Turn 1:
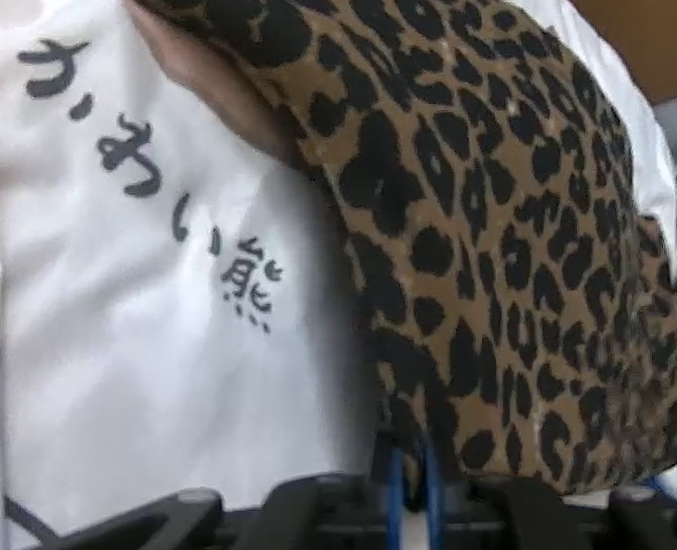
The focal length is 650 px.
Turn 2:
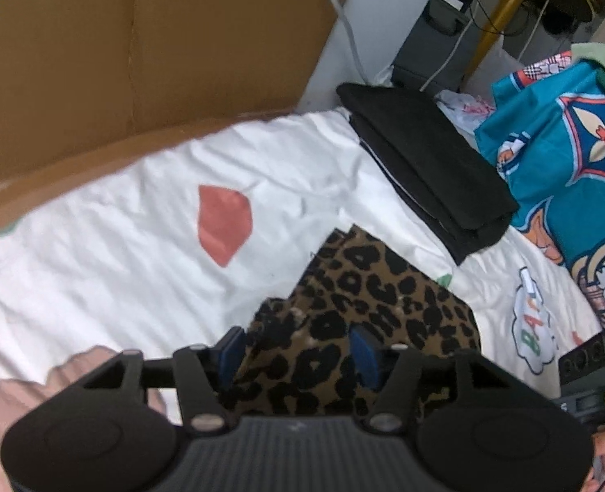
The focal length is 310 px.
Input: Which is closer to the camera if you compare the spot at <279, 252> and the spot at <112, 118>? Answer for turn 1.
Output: The spot at <112, 118>
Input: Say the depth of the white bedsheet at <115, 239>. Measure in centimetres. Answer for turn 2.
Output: 20.3 centimeters
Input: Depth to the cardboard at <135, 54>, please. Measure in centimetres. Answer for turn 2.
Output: 21.2 centimeters
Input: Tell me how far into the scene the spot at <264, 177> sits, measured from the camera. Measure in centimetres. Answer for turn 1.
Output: 17.0 centimeters
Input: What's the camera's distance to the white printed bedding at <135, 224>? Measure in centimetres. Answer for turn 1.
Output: 13.6 centimeters
